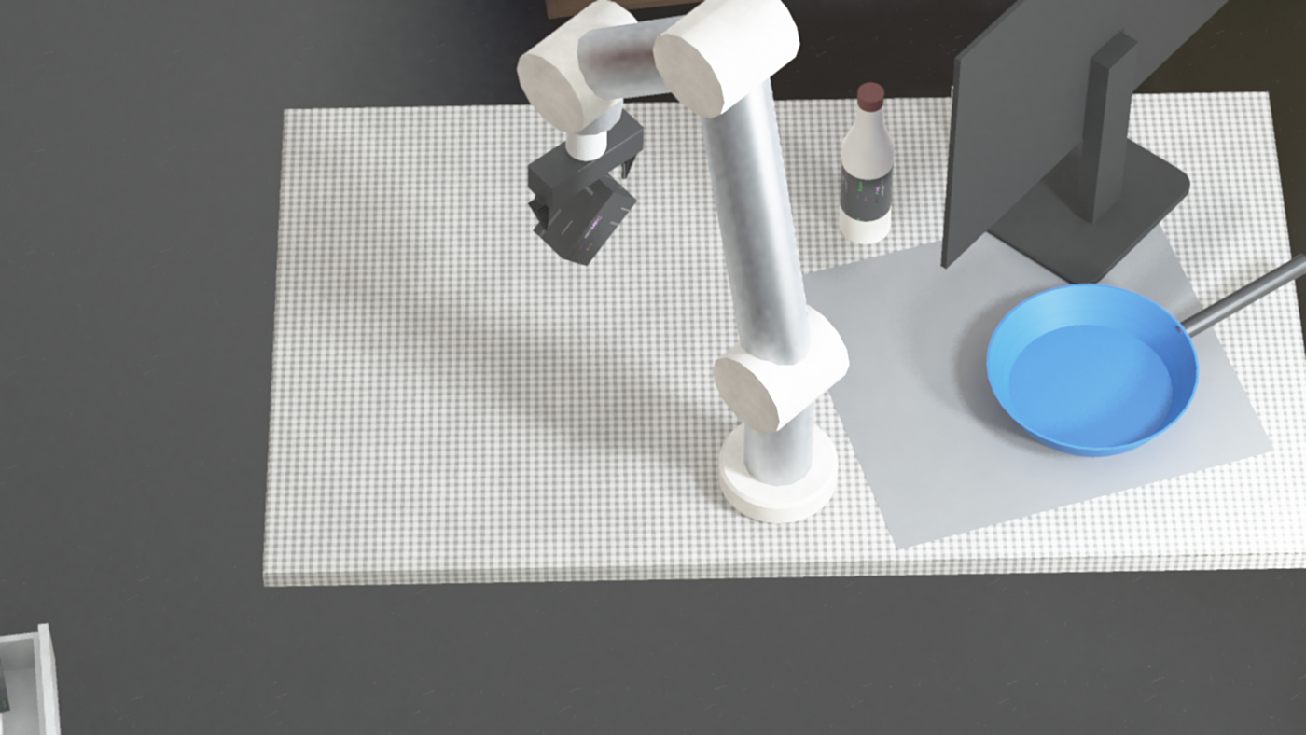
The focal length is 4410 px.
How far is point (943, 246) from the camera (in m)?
4.923
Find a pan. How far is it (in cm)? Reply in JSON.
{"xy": [1105, 363], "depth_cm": 503.8}
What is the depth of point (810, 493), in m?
4.888
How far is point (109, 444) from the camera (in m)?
5.981
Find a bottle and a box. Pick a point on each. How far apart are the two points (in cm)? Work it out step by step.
Bottle: at (867, 171), depth ≈ 505.6 cm
Box: at (587, 220), depth ≈ 487.8 cm
Gap in the image plane ≈ 32.4 cm
Depth gap = 505.6 - 487.8 = 17.8 cm
Straight-line distance = √(gap in the image plane² + depth gap²) = √(32.4² + 17.8²) = 37.0 cm
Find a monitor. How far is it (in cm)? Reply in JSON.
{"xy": [1062, 132], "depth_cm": 500.8}
